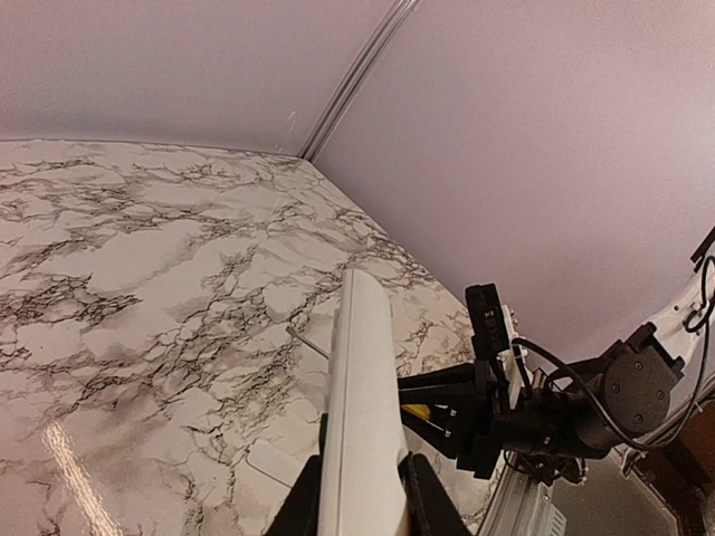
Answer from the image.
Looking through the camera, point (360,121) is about 831 mm away.
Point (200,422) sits 261 mm from the camera.
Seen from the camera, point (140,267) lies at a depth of 340 mm.
